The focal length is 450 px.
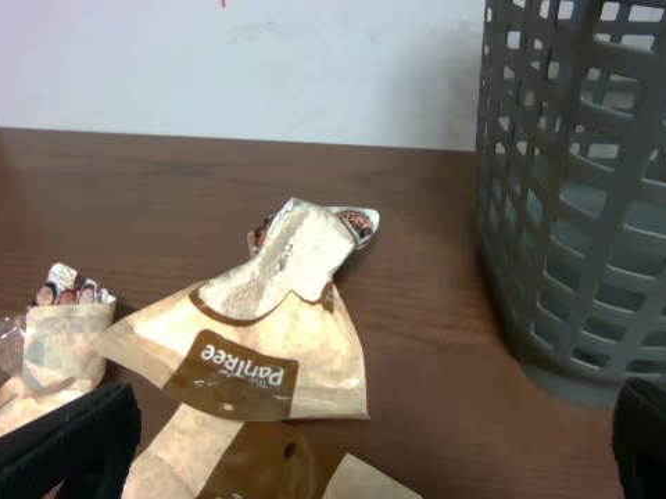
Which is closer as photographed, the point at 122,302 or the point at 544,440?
the point at 544,440

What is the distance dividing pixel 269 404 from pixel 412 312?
0.13 meters

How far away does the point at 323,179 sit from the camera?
0.52 m

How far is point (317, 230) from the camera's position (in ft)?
1.13

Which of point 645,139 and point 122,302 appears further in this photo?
point 122,302

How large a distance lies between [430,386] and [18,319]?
24.4 centimetres

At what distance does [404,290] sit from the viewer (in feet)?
1.18

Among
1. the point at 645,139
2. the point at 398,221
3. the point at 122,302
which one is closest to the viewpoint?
the point at 645,139

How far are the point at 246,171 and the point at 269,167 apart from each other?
1.13 inches

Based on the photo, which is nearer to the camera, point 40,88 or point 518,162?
point 518,162

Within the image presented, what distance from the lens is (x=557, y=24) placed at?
0.618 feet

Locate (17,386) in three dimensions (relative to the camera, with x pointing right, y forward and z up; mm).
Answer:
(-178, 260, -77)

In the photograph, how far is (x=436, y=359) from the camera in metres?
0.30

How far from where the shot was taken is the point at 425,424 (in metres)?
0.26

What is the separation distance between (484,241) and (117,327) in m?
0.27

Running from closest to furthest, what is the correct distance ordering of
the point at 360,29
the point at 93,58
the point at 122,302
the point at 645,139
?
the point at 645,139 < the point at 122,302 < the point at 360,29 < the point at 93,58

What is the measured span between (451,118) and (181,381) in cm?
46.0

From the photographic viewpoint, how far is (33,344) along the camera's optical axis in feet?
0.81

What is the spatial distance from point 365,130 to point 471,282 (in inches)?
11.76

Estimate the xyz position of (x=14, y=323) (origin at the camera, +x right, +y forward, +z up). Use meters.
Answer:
(-0.178, 0.258, -0.042)

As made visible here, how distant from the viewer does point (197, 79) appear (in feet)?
1.91

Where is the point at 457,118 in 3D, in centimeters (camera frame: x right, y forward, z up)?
(15.9, 56.7, 16.7)

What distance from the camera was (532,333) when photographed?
10.11 inches
